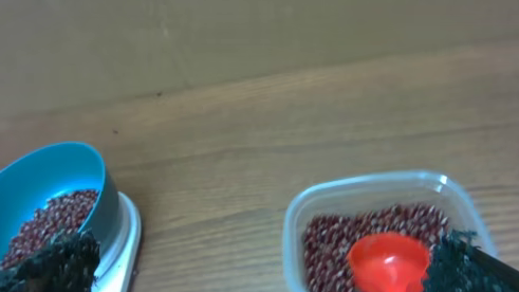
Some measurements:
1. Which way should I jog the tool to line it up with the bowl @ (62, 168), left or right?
Left for the bowl @ (62, 168).
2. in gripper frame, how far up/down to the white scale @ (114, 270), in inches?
You'd move 8.6 inches down.
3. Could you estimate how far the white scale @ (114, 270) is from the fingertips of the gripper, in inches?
My estimate: 13.2 inches.
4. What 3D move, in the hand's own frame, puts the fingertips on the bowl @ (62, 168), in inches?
It's 9.9 inches to the left, 5.8 inches down and 11.1 inches forward in the gripper's frame.
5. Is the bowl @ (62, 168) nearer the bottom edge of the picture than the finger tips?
No.
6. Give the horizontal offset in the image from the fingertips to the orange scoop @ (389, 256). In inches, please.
Should be 4.3 inches to the right.
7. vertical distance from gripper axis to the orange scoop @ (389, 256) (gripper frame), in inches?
Looks like 6.4 inches down.
